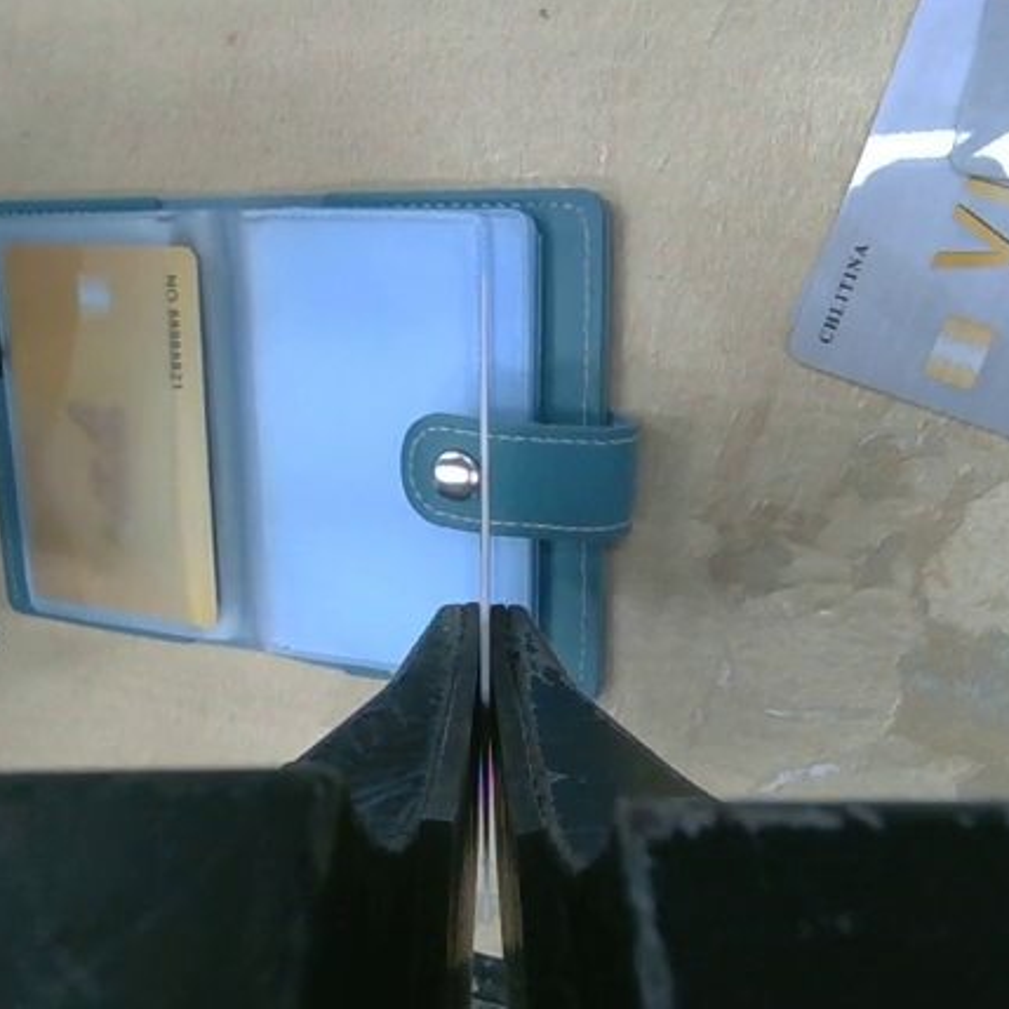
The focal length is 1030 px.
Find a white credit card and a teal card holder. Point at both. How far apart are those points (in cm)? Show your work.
White credit card: pixel (998, 290), depth ≈ 17.0 cm
Teal card holder: pixel (332, 575), depth ≈ 21.8 cm
Gap across the image ≈ 13.0 cm
Depth gap = 21.8 - 17.0 = 4.8 cm
Total distance = sqrt(gap across the image^2 + depth gap^2) = sqrt(13.0^2 + 4.8^2) = 13.9 cm
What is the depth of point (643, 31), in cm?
18.3
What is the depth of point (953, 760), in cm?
19.0
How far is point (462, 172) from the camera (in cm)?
20.1
